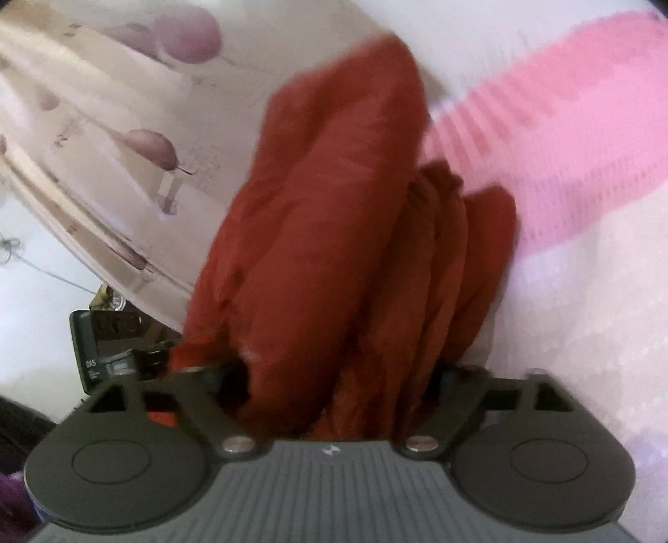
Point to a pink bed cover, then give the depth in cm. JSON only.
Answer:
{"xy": [555, 138], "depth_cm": 18.3}

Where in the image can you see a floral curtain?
(96,125)

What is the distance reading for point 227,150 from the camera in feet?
1.814

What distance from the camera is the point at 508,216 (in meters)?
0.142

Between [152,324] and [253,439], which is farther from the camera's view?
[152,324]

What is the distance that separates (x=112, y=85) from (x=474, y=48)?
68.8 cm

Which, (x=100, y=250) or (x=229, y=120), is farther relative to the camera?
(x=100, y=250)

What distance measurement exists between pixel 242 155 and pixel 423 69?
14.36 inches

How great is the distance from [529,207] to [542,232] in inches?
1.16

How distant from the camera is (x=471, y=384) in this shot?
8.0 cm

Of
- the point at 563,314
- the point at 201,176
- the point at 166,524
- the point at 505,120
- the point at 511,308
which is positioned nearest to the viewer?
the point at 166,524

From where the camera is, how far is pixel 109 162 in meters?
0.679

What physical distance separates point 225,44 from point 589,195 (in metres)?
0.519

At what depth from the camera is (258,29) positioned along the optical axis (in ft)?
1.170

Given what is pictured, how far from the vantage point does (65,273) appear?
135.6 cm

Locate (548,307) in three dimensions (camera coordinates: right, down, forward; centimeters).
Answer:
(10.8, 1.4, 13.0)

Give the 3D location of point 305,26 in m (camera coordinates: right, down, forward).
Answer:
(-0.037, -0.364, 0.347)

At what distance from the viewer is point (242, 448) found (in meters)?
0.054

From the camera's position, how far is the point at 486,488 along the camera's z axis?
0.134 feet
